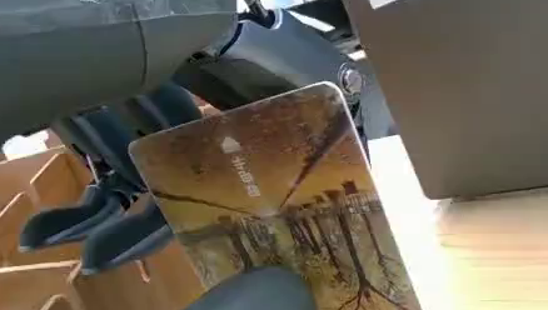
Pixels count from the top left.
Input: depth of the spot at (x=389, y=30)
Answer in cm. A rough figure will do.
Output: 30
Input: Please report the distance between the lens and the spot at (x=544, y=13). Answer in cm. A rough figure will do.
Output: 26
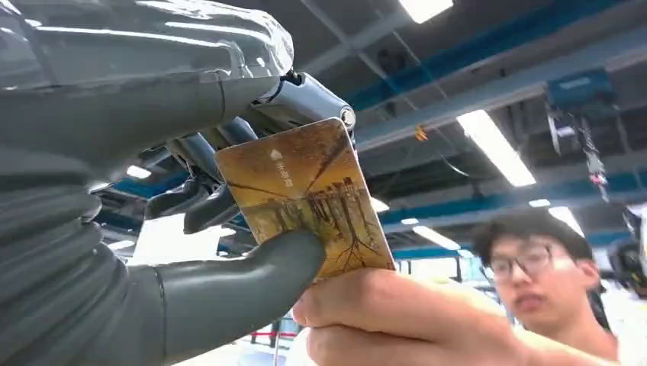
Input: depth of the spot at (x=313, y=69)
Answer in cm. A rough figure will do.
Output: 239
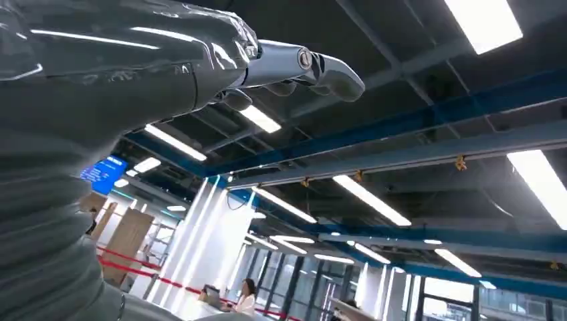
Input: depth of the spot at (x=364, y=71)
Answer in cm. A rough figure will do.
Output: 210
